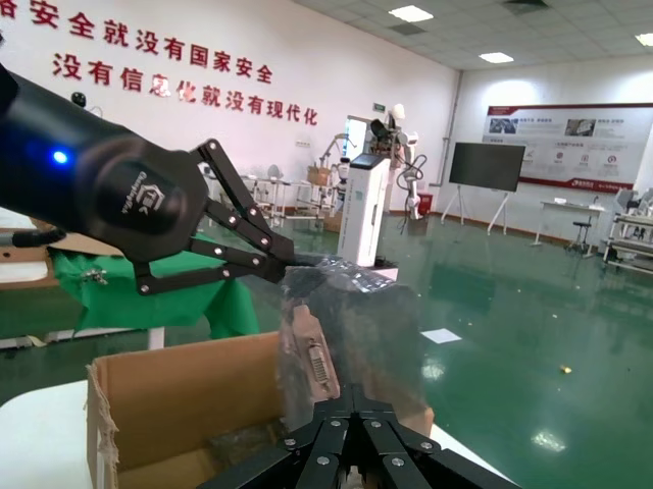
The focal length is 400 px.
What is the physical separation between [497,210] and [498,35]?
278.2cm

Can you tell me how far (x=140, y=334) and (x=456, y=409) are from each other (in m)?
1.79

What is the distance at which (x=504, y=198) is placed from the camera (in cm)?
687.7

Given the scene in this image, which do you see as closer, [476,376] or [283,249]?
[283,249]

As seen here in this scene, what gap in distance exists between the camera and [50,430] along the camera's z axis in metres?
0.56

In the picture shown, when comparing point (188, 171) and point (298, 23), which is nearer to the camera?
point (188, 171)

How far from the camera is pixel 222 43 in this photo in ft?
18.56

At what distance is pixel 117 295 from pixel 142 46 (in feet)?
16.69

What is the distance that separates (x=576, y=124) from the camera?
6.15 meters

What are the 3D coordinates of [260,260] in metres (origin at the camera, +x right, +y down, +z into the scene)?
(-0.049, 0.009, 0.289)

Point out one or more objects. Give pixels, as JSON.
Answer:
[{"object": "bag", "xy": [367, 317]}]

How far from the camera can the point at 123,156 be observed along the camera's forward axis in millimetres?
237

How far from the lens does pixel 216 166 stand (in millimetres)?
278

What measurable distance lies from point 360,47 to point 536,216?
13.467ft

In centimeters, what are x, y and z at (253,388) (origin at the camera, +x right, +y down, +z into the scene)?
(-10.9, 20.6, 57.9)

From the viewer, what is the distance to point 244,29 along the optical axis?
227.13 inches

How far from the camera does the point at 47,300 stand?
2449 mm

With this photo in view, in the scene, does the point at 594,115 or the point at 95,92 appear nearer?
the point at 95,92
